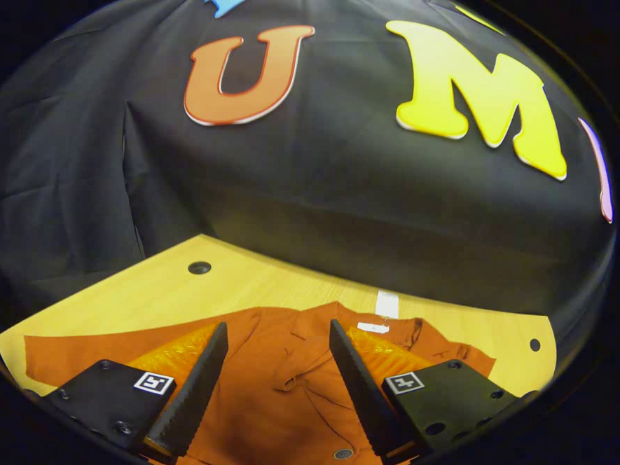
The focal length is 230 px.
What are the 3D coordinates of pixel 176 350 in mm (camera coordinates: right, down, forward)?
(-71, 75, 91)

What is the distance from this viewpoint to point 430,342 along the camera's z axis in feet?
0.983

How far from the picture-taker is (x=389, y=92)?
11.44 inches

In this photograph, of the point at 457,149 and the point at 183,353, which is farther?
the point at 457,149

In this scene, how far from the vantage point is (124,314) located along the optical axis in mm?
253

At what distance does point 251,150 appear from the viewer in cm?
40.0

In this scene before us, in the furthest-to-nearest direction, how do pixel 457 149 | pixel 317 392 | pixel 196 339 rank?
pixel 457 149
pixel 317 392
pixel 196 339

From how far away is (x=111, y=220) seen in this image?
1.623ft

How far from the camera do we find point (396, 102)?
293 mm

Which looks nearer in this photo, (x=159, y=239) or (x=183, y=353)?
(x=183, y=353)

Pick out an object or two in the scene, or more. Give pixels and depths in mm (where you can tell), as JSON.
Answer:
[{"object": "orange garment", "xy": [279, 391], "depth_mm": 209}, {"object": "black cloth wall", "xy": [320, 202], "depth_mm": 407}, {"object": "dark button", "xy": [343, 454]}, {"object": "wooden table", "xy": [145, 293], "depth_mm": 325}]

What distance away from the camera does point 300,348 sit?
0.935 ft

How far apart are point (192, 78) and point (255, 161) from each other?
344mm

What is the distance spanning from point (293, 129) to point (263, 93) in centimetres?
11.2

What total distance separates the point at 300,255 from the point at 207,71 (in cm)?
56.4

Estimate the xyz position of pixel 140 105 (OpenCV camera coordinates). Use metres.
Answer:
(-0.500, -0.458, 0.429)

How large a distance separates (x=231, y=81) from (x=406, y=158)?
1.307 ft

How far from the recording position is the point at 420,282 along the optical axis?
430 mm
